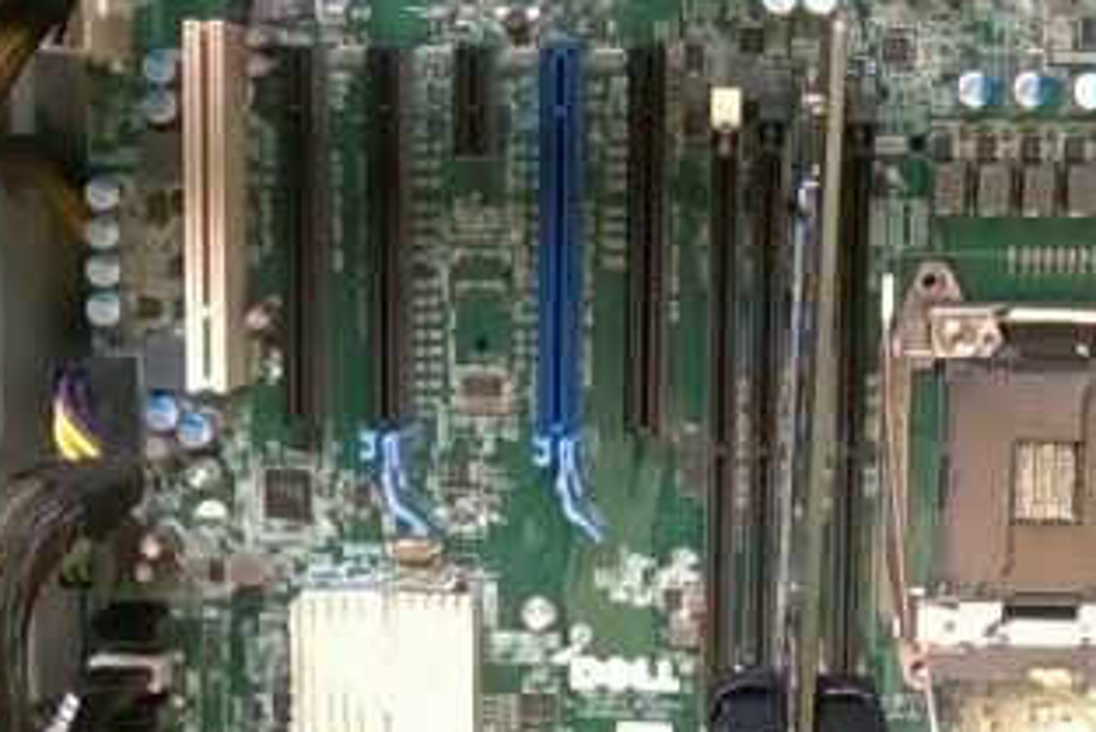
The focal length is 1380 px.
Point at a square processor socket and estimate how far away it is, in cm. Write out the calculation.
Location: (1048, 450)
Opposite edges: (1046, 369), (1046, 604)
Size in pixels = 604 - 369 = 235 px
Actual size ≈ 5.6 cm
Depth = focal length * actual size / size in pixels = 1380 * 5.6 / 235 = 32.9 cm
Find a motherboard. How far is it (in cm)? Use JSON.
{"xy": [635, 285], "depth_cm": 32.3}
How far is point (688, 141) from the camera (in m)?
0.326
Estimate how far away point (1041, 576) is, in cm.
32.9
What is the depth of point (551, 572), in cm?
33.6
